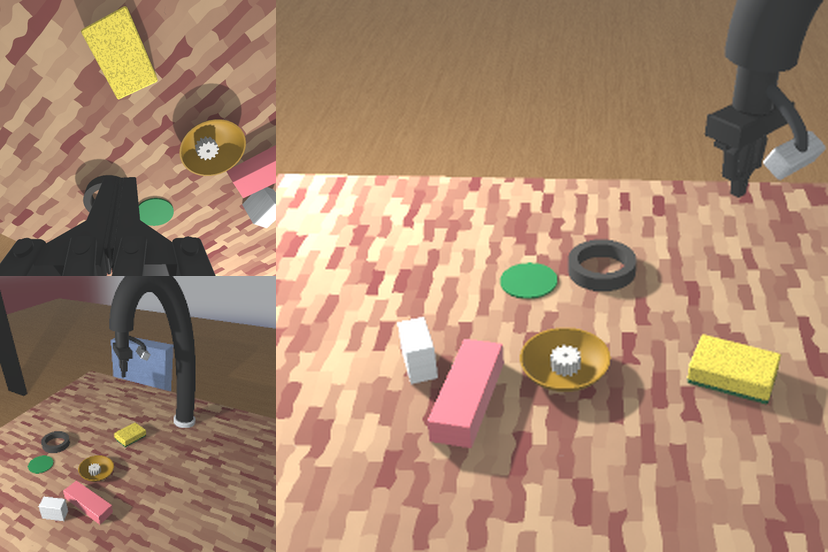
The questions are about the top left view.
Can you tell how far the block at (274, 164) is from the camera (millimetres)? 377 mm.
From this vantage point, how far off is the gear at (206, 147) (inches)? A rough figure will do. 15 in.
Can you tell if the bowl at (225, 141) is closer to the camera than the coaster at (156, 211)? Yes.
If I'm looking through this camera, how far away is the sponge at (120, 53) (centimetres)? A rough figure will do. 29 cm.
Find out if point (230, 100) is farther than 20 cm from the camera Yes.
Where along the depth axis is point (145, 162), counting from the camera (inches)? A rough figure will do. 17 in.
